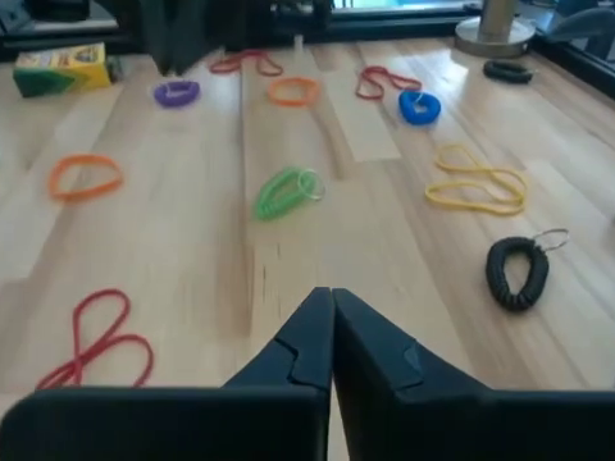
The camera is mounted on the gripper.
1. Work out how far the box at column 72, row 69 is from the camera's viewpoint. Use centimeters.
46.0 cm
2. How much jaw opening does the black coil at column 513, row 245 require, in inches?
1.4 in
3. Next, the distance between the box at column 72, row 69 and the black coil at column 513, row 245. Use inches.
18.8 in
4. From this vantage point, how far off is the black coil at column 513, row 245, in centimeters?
26.0 cm
